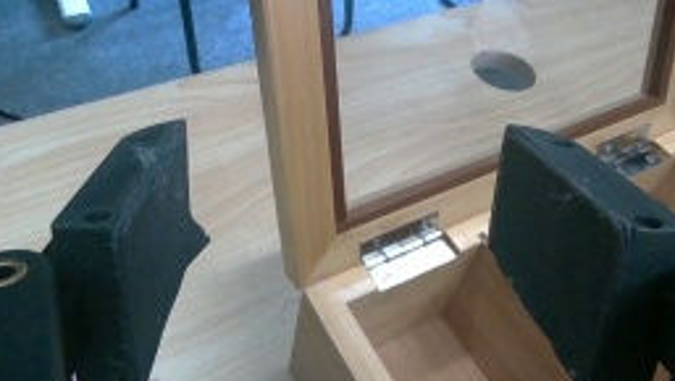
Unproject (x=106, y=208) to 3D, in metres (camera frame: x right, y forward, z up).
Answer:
(-0.030, 0.073, -0.002)

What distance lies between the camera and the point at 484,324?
0.862 feet

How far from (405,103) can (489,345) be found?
0.383 feet

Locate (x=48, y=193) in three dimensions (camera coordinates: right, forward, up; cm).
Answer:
(-16.6, 31.5, -0.2)

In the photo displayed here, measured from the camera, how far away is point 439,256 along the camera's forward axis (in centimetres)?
23.8

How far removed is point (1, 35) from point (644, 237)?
59.35 inches

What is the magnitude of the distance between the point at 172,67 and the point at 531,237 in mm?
1284

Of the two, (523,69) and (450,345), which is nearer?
(523,69)

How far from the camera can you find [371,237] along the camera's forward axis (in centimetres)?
22.7

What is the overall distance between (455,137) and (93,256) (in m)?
0.19

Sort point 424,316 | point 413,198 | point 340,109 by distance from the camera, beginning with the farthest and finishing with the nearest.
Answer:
1. point 424,316
2. point 413,198
3. point 340,109

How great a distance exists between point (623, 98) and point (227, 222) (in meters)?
0.21

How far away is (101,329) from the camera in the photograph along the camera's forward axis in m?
0.07

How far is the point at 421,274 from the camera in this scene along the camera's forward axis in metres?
0.23

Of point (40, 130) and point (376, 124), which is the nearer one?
point (376, 124)

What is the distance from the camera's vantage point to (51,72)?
47.80 inches

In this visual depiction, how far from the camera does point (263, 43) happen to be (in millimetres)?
170

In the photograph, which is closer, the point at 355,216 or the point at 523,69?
the point at 355,216

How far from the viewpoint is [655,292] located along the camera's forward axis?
7.7 centimetres

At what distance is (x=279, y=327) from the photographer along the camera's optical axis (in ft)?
0.94

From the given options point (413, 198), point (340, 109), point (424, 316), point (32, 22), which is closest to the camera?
point (340, 109)

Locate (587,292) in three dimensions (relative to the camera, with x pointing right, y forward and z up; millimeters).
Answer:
(34, 81, -14)

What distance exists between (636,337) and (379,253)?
154 millimetres
